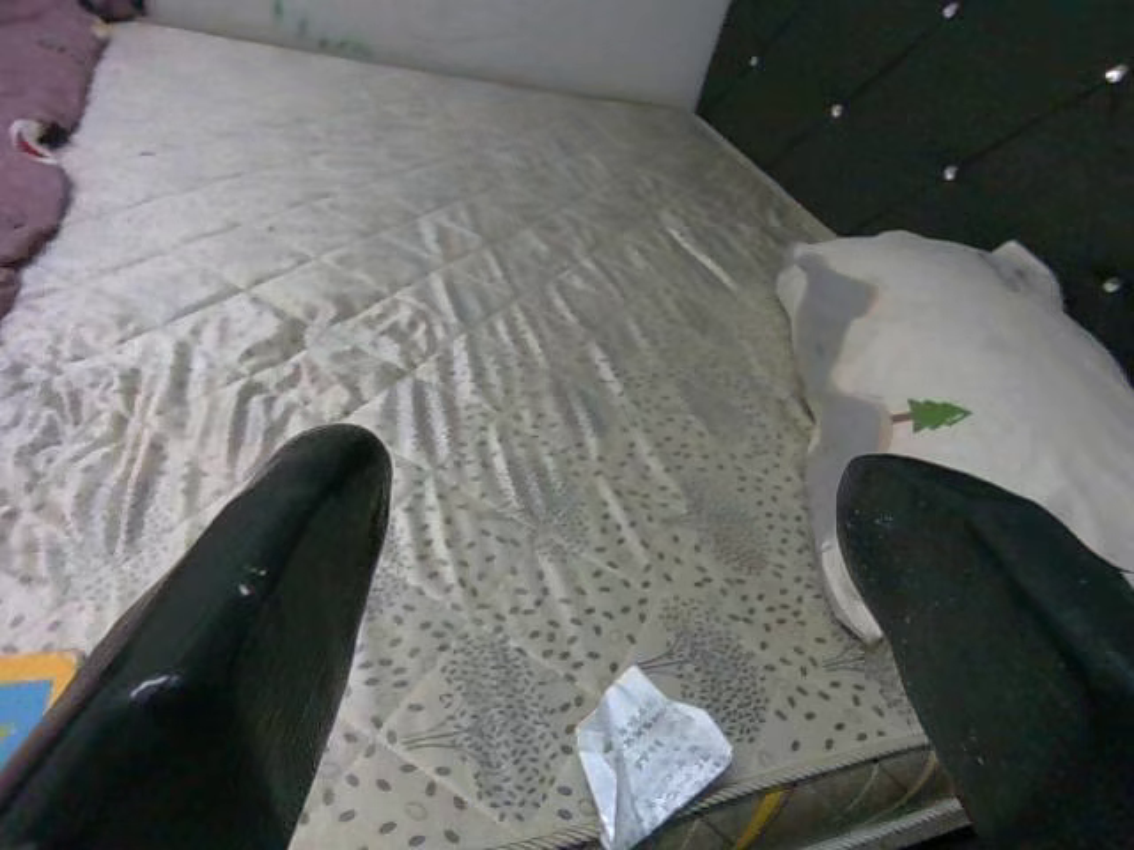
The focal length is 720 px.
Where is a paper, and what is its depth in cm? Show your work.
Position in the image: (651, 751)
Endpoints: (594, 710), (680, 808)
Size in the image = sqrt((680 - 594)^2 + (808 - 710)^2) = 130 px
Physical size ≈ 7.0 cm
Distance from the camera = focal length * physical size / size in the image = 720 * 7.0 / 130 = 38.8 cm
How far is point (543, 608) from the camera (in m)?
0.494
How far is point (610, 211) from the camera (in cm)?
103.7
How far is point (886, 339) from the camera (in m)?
0.675
